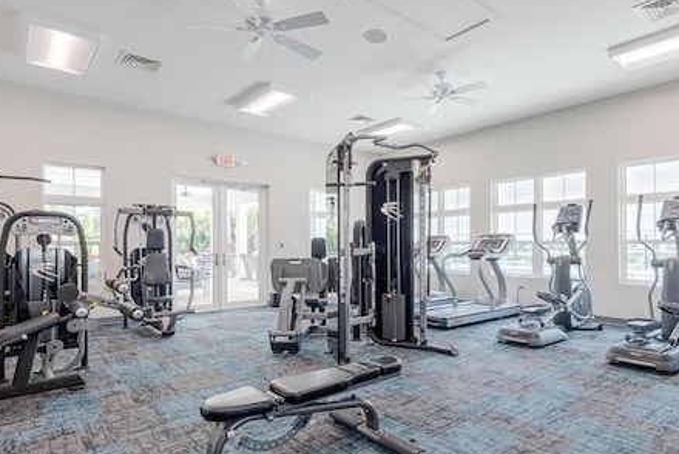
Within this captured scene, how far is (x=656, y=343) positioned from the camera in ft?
13.1

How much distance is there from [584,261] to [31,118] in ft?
28.0

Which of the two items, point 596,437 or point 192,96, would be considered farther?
point 192,96

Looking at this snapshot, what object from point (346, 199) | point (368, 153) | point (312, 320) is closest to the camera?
point (346, 199)

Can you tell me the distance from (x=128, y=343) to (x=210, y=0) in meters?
4.10

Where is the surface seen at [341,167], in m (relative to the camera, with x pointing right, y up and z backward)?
(0.05, 0.62, -4.57)

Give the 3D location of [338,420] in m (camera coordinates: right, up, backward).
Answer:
(0.01, -1.31, -2.79)

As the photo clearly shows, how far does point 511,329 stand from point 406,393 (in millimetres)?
2227

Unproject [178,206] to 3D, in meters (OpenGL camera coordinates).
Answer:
(-2.89, 0.35, -8.13)

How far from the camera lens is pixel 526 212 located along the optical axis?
297 inches

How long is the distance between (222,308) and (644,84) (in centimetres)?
788

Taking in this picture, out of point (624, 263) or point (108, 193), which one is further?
point (108, 193)

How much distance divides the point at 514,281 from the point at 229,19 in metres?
6.20

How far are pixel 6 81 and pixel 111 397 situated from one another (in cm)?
513

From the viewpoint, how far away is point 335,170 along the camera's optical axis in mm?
4728

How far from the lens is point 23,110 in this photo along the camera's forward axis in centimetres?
652

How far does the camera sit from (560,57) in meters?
4.98

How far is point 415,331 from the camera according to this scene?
5.51 m

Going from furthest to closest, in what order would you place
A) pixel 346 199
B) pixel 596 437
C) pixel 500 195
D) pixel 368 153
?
pixel 368 153
pixel 500 195
pixel 346 199
pixel 596 437

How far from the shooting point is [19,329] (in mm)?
3524

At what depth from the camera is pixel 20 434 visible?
2929 mm

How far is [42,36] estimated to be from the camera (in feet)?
15.9

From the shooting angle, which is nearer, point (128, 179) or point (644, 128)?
point (644, 128)
